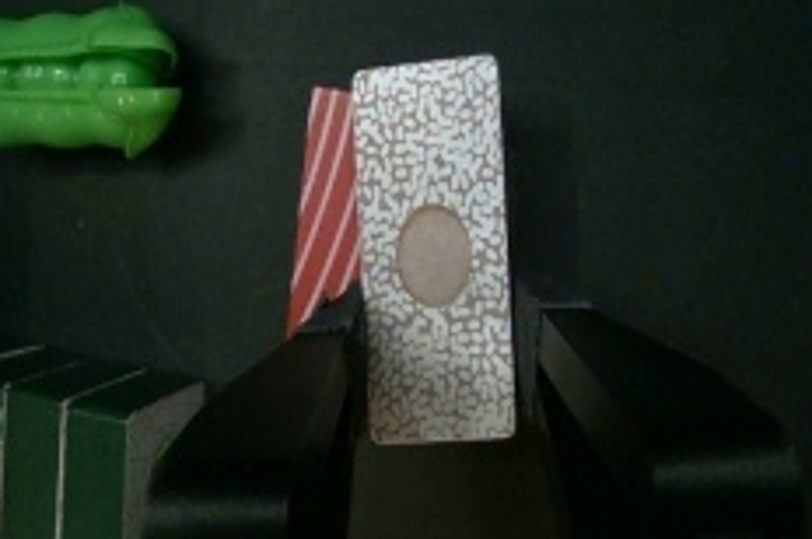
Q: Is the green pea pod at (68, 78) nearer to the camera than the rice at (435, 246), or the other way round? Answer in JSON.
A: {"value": "rice"}
